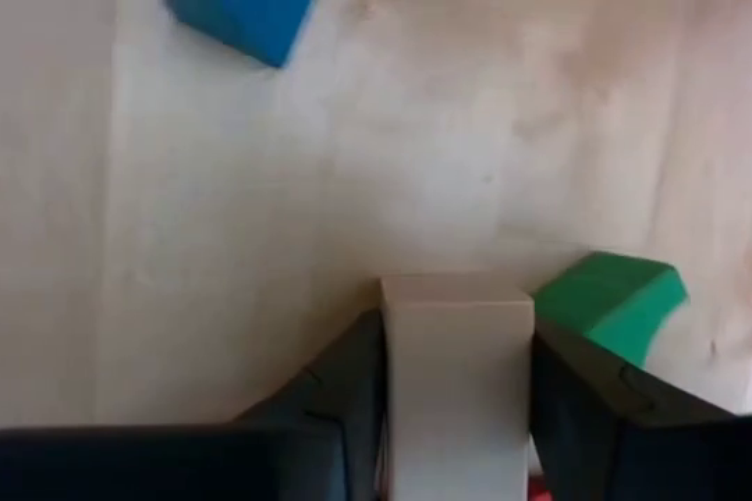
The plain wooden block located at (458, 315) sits 1.0 in from the gripper's fingertips.
